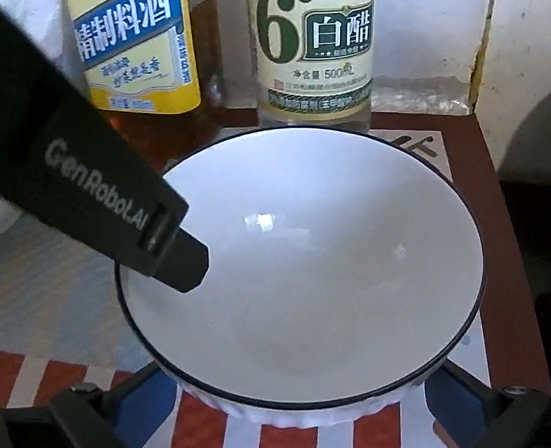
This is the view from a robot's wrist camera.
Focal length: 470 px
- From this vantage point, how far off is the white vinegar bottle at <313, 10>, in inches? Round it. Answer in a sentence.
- The white vinegar bottle at <313, 10> appears at a camera distance of 8 inches.
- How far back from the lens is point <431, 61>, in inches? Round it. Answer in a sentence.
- Point <431, 61> sits 12 inches from the camera.
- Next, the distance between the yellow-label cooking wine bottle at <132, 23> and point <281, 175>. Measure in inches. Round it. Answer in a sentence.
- The direct distance between the yellow-label cooking wine bottle at <132, 23> and point <281, 175> works out to 5 inches.
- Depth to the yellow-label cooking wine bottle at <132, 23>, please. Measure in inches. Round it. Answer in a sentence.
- The depth of the yellow-label cooking wine bottle at <132, 23> is 9 inches.
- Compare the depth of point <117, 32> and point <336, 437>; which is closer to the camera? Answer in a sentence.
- Comparing point <117, 32> with point <336, 437>, the nearer to the camera is point <336, 437>.
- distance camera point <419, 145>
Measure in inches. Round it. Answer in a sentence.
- Point <419, 145> is at a depth of 11 inches.
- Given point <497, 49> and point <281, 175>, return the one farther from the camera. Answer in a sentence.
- Of point <497, 49> and point <281, 175>, the more distant from the viewpoint is point <497, 49>.
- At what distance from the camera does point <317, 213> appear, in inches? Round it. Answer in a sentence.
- Looking through the camera, point <317, 213> is about 7 inches away.
